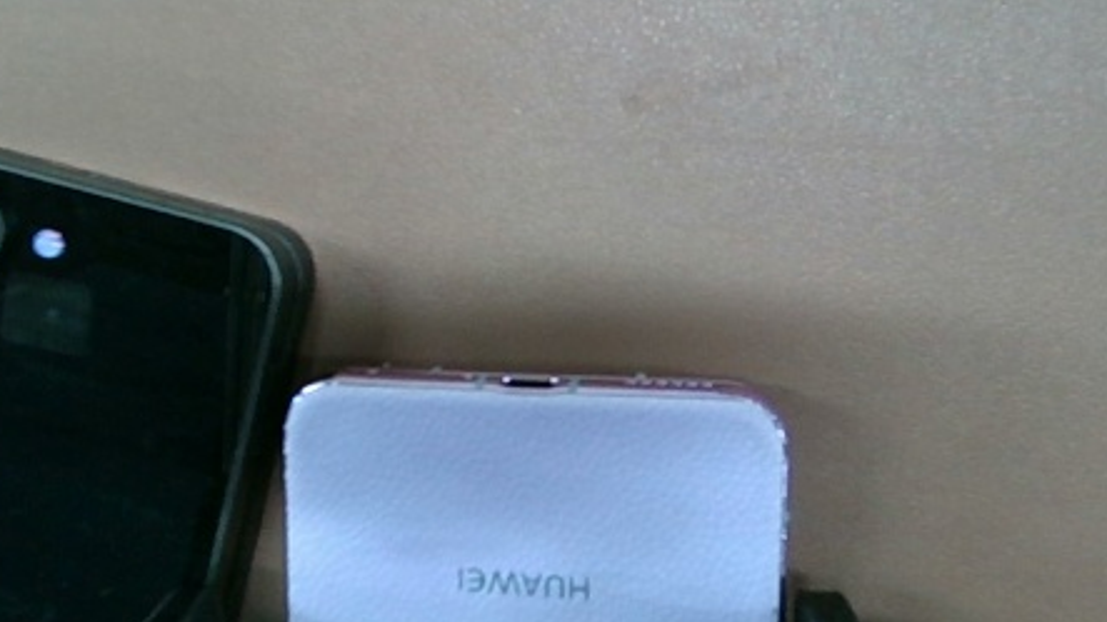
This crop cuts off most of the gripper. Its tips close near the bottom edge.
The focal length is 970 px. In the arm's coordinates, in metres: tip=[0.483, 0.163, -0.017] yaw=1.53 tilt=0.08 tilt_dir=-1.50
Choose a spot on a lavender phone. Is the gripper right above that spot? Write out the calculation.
Lavender phone: at (538, 600)
Going straight down, the gripper lands at: (509, 614)
Offset right in the image ≈ 0.008 m
Offset up in the image ≈ 0.014 m
Image right, in the arm's axes = (cos(yaw), sin(yaw)) = (cos(1.53), sin(1.53)) = (0.041, 0.999)
Image up, in the arm's axes = (-sin(yaw), cos(yaw)) = (-0.999, 0.041)
Move = offset right * image right + offset up * image up = 0.008 * (0.041, 0.999) + 0.014 * (-0.999, 0.041) = (-0.014, 0.009) m
New position = tip + move = (0.483, 0.163) + (-0.014, 0.009) = (0.469, 0.172) m
Distance to move = sqrt((-0.014)^2 + 0.009^2) = 0.017 m
Lined up (within 0.02 m)? 0.017 < 0.02, so yes
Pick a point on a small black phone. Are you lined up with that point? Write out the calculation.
Small black phone: at (16, 413)
Going straight down, the gripper lands at: (509, 614)
Offset right in the image ≈ -0.072 m
Offset up in the image ≈ 0.040 m
Image right, in the arm's axes = (cos(yaw), sin(yaw)) = (cos(1.53), sin(1.53)) = (0.041, 0.999)
Image up, in the arm's axes = (-sin(yaw), cos(yaw)) = (-0.999, 0.041)
Move = offset right * image right + offset up * image up = -0.072 * (0.041, 0.999) + 0.040 * (-0.999, 0.041) = (-0.043, -0.070) m
New position = tip + move = (0.483, 0.163) + (-0.043, -0.070) = (0.440, 0.093) m
Distance to move = sqrt((-0.043)^2 + (-0.070)^2) = 0.082 m
Lined up (within 0.02 m)? 0.082 >= 0.02, so no
